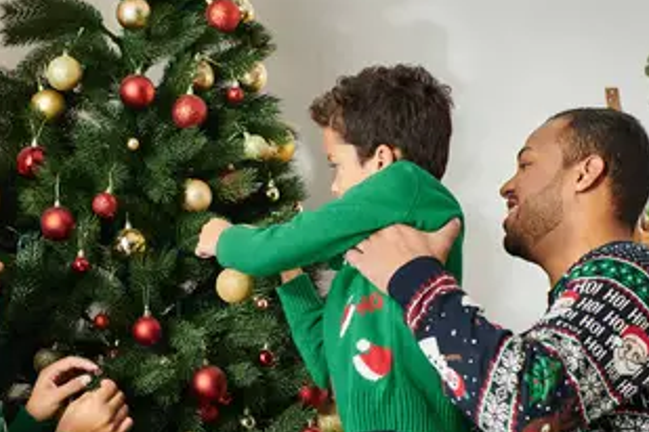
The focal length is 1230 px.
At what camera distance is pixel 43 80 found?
2156 millimetres

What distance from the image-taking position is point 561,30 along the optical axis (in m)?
3.38

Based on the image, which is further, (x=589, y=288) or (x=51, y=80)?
(x=51, y=80)

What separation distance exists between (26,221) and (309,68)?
1.38m

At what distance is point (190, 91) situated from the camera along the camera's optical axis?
6.98 ft

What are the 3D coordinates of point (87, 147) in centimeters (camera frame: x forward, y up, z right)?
(208, 12, -40)

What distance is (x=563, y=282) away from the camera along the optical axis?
1677mm

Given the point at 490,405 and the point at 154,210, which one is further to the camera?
the point at 154,210

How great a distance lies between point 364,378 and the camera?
6.03 feet

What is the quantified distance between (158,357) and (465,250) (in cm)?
150

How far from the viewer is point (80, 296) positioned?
2.05 metres

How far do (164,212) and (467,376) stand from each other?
2.62ft

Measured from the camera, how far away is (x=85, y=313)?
2.09m

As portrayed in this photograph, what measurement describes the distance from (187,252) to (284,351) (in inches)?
9.5

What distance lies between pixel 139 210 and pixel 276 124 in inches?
11.4

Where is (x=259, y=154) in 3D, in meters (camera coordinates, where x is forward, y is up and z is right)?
(2.13, 0.11, -0.11)

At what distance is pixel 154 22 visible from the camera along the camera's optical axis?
84.8 inches

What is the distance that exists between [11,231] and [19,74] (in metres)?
0.28

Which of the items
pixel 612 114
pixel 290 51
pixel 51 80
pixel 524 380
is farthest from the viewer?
pixel 290 51

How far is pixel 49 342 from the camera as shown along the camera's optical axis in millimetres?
2057

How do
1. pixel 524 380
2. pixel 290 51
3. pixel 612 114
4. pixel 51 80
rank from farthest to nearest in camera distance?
pixel 290 51
pixel 51 80
pixel 612 114
pixel 524 380

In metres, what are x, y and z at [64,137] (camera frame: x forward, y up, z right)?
(2.16, 0.14, -0.46)

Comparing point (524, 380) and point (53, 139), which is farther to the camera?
point (53, 139)
